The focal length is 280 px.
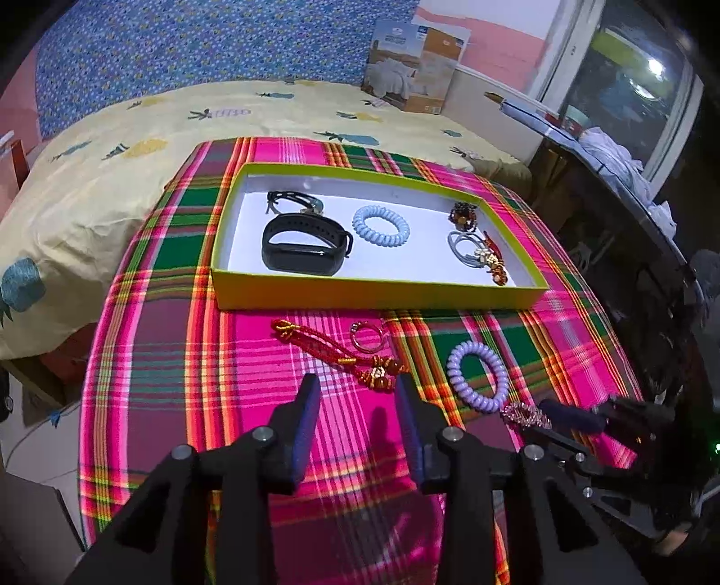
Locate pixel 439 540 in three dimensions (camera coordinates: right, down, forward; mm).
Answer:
(46, 126, 106)

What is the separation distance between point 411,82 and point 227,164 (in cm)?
127.5

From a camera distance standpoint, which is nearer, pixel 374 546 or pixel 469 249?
pixel 374 546

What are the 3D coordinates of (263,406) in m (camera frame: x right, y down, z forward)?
(-0.049, 0.051, 0.134)

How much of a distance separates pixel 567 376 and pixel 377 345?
0.20 metres

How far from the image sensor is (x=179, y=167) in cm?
37.5

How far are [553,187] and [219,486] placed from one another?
3.899 feet

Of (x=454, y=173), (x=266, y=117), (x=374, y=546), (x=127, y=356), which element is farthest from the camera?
(x=266, y=117)

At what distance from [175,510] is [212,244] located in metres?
0.19

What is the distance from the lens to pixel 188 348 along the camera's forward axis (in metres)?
0.14

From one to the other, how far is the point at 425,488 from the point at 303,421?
0.148 feet

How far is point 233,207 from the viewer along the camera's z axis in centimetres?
19.8

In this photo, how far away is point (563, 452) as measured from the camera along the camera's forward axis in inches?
4.91

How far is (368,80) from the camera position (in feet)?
3.92

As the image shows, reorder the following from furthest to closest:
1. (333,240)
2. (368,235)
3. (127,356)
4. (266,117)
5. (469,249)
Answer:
(266,117) > (469,249) > (368,235) > (333,240) > (127,356)

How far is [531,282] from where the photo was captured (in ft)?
0.79

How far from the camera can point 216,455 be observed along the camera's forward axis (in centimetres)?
6.9

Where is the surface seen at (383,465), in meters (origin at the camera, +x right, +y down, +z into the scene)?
(0.015, 0.083, 0.130)

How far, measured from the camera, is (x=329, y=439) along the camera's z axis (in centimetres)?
13.2

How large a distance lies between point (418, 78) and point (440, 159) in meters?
0.78

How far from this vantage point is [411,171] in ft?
1.22

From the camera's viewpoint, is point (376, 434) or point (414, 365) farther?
point (414, 365)
